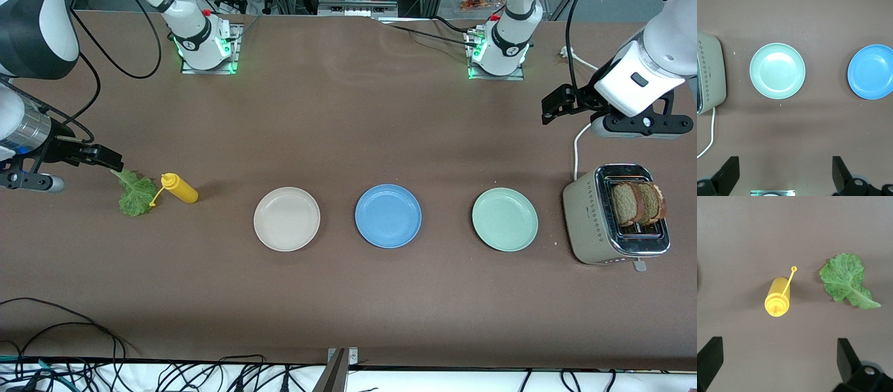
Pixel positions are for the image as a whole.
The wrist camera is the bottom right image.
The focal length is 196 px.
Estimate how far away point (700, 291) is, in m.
0.511
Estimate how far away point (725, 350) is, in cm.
54.7
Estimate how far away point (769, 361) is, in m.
0.557
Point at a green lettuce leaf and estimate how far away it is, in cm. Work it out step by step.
Location: (846, 278)
Edges: (835, 256), (856, 306)
Size in pixels = √((856 - 835)² + (306 - 256)²) = 54 px
Real size ≈ 14.0 cm
Depth = focal length · real size / size in pixels = 196 · 14.0 / 54 = 50.8 cm
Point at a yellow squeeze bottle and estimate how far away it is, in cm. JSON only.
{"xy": [777, 297], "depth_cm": 36.8}
